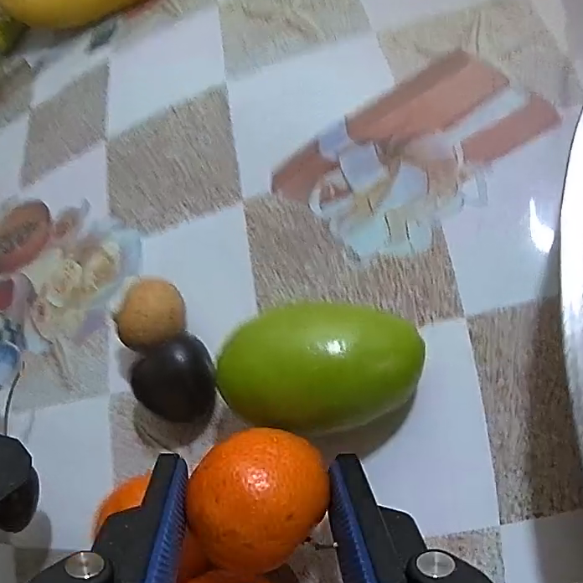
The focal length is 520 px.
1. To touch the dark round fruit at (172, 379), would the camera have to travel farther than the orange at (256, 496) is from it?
yes
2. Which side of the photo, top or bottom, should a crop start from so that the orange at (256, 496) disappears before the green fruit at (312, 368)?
bottom
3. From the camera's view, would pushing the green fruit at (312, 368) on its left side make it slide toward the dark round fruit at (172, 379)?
no
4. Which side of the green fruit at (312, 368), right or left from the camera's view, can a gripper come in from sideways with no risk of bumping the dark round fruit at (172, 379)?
right
